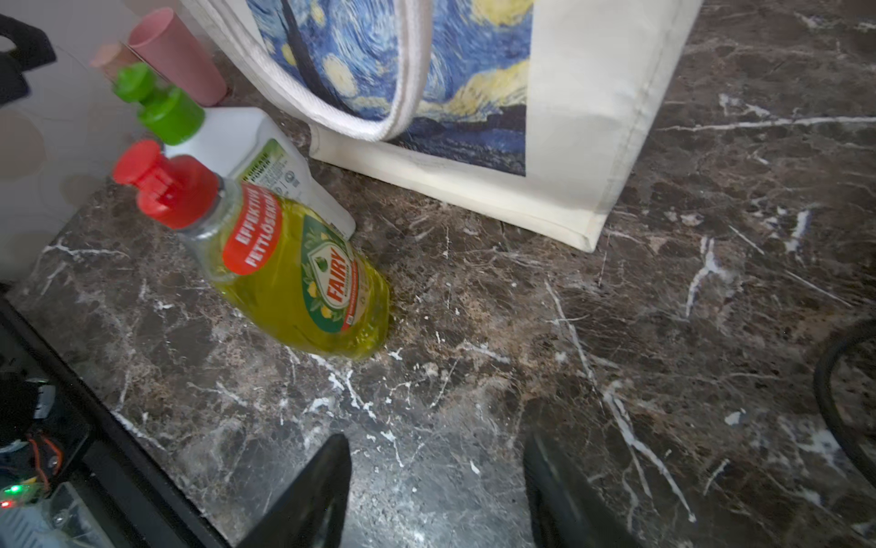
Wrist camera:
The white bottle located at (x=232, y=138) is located 0.224 meters from the end effector's fingertips.
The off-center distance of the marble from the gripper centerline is 0.160 meters to the right.
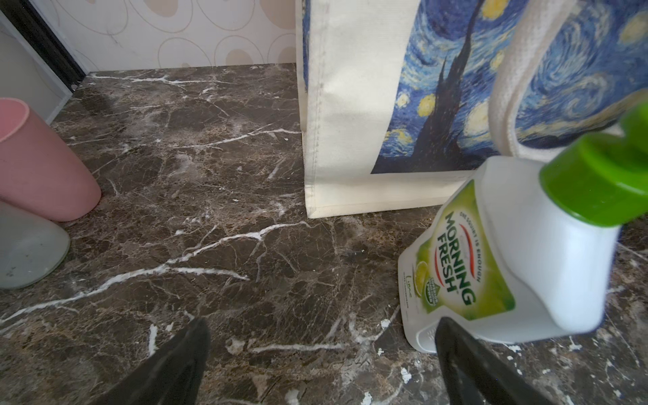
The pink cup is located 0.306 meters from the end effector's fingertips.
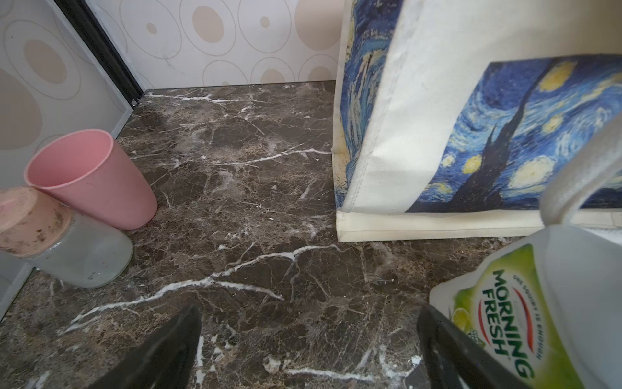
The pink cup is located 0.249 meters from the end effector's fingertips.
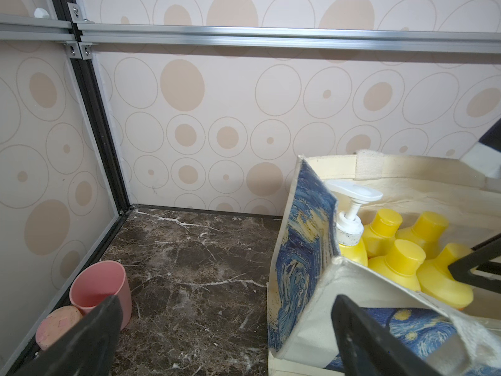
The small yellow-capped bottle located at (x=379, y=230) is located 0.263 meters from the end effector's fingertips.
